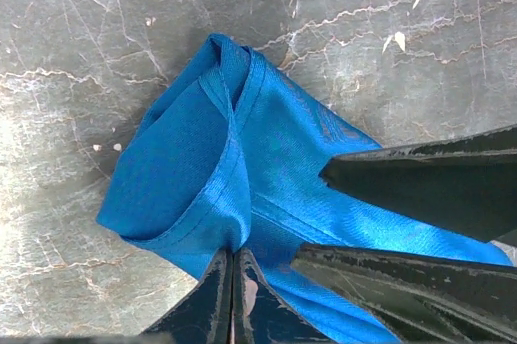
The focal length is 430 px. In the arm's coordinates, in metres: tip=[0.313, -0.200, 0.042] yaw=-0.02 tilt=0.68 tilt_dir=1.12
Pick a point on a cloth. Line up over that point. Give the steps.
Cloth: at (218, 188)
Going straight down, the gripper lands at: (207, 230)
Error right in the image: about -0.009 m, ignoring height (the point only appears right of the landing spot because of the viewpoint)
Error up in the image: about 0.028 m
Image right, in the arm's axes = (cos(yaw), sin(yaw)) = (cos(-0.02), sin(-0.02)) = (1.000, -0.020)
Image up, in the arm's axes = (-sin(yaw), cos(yaw)) = (0.020, 1.000)
Move = error right * image right + error up * image up = -0.009 * (1.000, -0.020) + 0.028 * (0.020, 1.000) = (-0.008, 0.028) m
New position = tip + move = (0.313, -0.200) + (-0.008, 0.028) = (0.305, -0.172) m
Length of the move = sqrt((-0.008)^2 + 0.028^2) = 0.029 m
Lined up already (within 0.02 m)? 0.029 >= 0.02, so no
